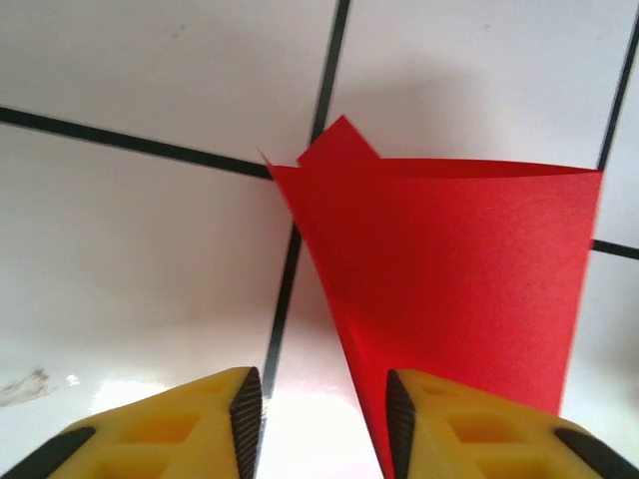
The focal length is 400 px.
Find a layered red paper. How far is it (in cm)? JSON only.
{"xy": [449, 259], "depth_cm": 11.5}
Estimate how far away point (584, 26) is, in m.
0.126
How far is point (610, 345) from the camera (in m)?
0.146
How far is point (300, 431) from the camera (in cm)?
12.4
